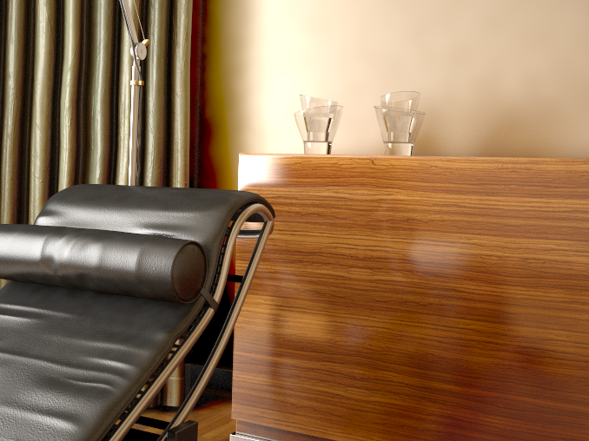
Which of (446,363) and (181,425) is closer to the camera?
(181,425)

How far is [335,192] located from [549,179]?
23.2 inches

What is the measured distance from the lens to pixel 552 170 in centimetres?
193

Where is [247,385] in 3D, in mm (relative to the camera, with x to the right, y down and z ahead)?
(-143, 496, 2377)

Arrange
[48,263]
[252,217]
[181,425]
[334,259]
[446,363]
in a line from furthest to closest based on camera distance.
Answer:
[334,259] → [446,363] → [252,217] → [48,263] → [181,425]

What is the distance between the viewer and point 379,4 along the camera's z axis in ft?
8.46

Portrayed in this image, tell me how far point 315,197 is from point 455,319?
52 cm

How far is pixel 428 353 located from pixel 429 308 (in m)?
0.12

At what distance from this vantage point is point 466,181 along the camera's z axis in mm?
2031

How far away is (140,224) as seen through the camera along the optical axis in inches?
70.2

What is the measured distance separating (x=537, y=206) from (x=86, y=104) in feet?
5.14

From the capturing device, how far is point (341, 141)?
267cm

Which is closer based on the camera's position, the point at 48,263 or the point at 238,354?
the point at 48,263

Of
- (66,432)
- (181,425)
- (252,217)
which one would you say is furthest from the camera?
(252,217)

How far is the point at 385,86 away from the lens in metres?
2.59

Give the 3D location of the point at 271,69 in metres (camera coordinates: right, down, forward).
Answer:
(-0.08, -0.56, 2.79)

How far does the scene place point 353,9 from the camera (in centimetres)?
262

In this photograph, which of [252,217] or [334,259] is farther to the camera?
[334,259]

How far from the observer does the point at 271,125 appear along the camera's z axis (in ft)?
9.18

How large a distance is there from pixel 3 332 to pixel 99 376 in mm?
331

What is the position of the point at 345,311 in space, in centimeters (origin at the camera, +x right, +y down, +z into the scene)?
(14, 25, 221)

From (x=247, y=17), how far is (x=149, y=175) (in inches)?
27.7

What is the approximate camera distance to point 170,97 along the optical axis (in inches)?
107
